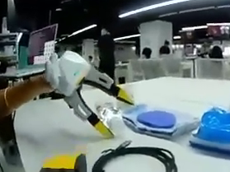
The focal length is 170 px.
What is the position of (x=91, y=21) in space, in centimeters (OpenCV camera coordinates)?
(-88.0, -208.5, 557.3)

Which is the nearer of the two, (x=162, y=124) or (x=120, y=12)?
(x=162, y=124)

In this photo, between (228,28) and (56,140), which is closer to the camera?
(56,140)

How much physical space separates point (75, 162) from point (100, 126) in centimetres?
27.8

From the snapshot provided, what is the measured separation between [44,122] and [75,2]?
0.736m

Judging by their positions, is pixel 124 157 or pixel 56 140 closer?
pixel 124 157

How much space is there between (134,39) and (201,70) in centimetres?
290.3

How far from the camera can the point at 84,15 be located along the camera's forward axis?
5.583 meters

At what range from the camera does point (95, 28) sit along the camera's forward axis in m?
5.597

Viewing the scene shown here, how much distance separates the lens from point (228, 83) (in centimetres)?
88.9

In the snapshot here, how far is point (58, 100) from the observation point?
2.762 ft

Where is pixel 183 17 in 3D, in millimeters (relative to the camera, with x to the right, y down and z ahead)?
(2053, -2190, 4902)

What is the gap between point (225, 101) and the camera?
546 millimetres

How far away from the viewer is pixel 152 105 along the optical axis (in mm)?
615

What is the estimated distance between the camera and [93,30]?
5.591 meters

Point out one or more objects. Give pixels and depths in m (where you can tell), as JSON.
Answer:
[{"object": "bottle", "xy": [108, 119], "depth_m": 0.395}, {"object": "cable", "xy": [137, 171]}, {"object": "wipes pack", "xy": [157, 119], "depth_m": 0.424}]

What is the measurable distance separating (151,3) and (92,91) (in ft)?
15.071

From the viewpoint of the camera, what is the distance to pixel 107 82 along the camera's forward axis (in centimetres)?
39.4
